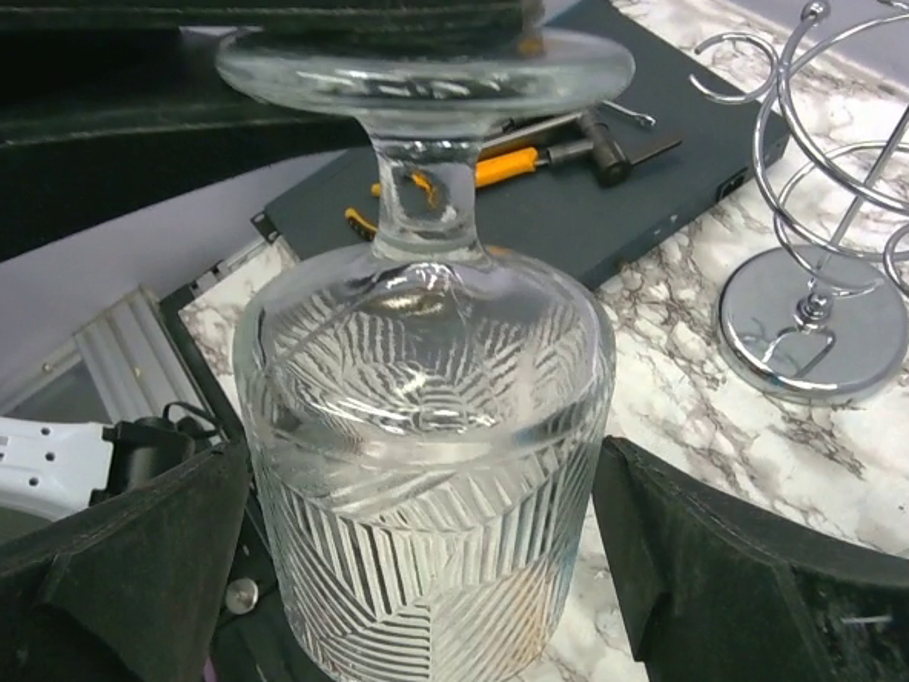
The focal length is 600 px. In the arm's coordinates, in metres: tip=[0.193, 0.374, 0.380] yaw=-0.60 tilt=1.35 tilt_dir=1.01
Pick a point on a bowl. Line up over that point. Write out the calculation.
Bowl: at (426, 507)
Spot straight below the gripper: (421, 452)
Error right in the image ≈ 0.013 m
Error up in the image ≈ -0.028 m
Image right, in the arm's axes = (cos(yaw), sin(yaw)) = (cos(-0.60), sin(-0.60)) = (0.825, -0.565)
Image up, in the arm's axes = (-sin(yaw), cos(yaw)) = (0.565, 0.825)
Move = error right * image right + error up * image up = 0.013 * (0.825, -0.565) + (-0.028) * (0.565, 0.825) = (-0.005, -0.030) m
Goal = tip + move = (0.193, 0.374) + (-0.005, -0.030) = (0.188, 0.344) m
Distance to move = sqrt((-0.005)^2 + (-0.030)^2) = 0.030 m
Lined up before the move (within 0.02 m)? 0.030 >= 0.02, so no
